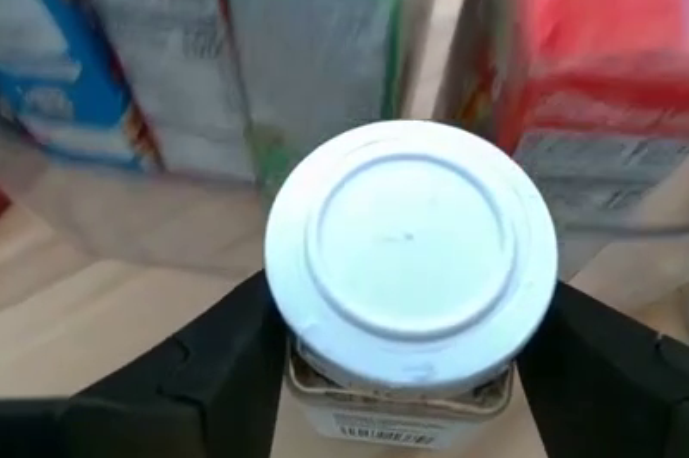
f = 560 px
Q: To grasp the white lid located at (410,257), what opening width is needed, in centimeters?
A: 4.4
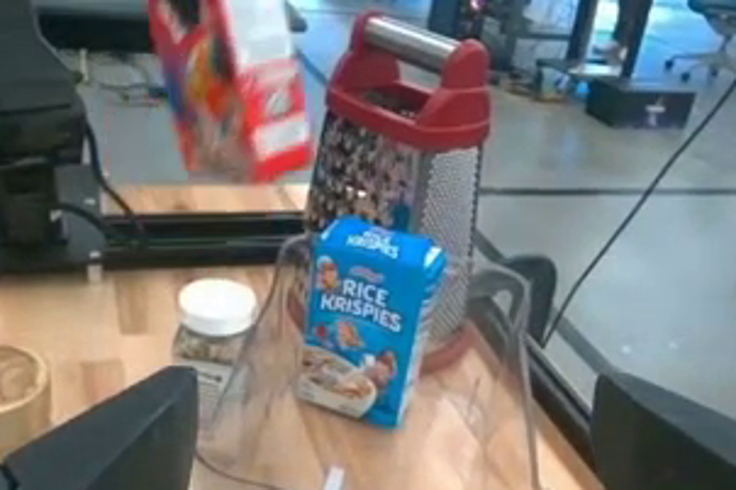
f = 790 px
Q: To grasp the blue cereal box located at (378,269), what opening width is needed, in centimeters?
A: 8.0
